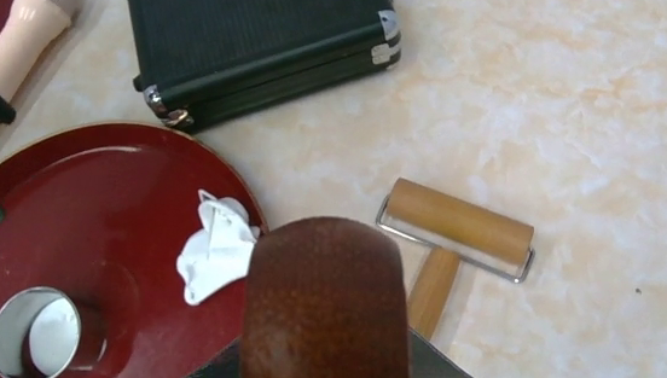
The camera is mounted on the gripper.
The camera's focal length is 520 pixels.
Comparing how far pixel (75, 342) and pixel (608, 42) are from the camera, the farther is pixel (608, 42).
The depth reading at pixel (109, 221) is 43.7 cm.
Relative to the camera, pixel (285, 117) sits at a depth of 45.7 cm.
